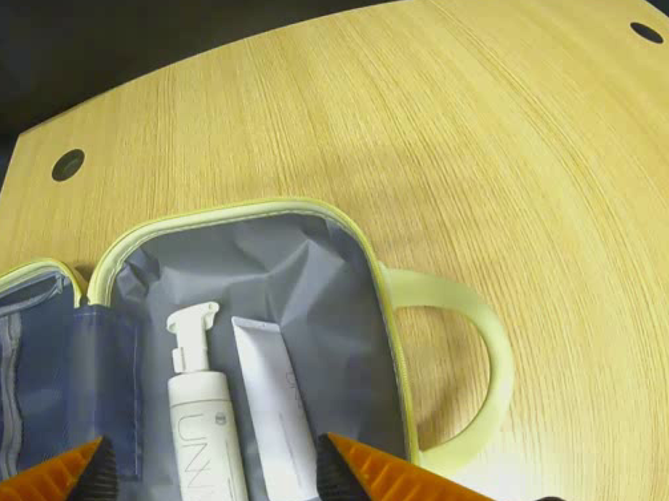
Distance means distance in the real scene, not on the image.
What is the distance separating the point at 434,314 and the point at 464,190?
129mm

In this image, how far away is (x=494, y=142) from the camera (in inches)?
15.43

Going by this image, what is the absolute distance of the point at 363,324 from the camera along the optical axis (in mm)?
276

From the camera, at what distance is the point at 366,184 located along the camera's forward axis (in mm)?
391

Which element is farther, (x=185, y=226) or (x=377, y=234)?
(x=377, y=234)

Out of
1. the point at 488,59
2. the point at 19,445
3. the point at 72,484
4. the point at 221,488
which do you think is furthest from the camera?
the point at 488,59

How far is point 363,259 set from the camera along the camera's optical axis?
0.906 feet

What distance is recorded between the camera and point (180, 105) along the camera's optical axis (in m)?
0.481

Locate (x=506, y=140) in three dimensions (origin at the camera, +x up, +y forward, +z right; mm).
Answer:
(120, 391, 178)

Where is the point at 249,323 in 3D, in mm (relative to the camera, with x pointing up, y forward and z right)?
(-59, 296, -59)

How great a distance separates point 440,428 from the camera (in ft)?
0.946

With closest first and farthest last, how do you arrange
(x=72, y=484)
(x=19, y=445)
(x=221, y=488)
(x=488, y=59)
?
(x=72, y=484)
(x=221, y=488)
(x=19, y=445)
(x=488, y=59)

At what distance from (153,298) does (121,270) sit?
0.045 meters

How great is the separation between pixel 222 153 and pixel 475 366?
33.7cm

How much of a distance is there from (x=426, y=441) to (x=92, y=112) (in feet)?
1.996

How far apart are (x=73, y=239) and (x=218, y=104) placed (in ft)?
0.819

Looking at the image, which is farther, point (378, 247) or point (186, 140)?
point (186, 140)

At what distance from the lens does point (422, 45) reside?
46.4 cm

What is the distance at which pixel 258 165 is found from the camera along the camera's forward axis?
419mm

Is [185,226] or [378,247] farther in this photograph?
[378,247]

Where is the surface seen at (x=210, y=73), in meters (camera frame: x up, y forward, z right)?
(0.263, 0.498, -0.145)

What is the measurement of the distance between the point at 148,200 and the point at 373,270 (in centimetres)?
28.1

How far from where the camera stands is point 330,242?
306 mm
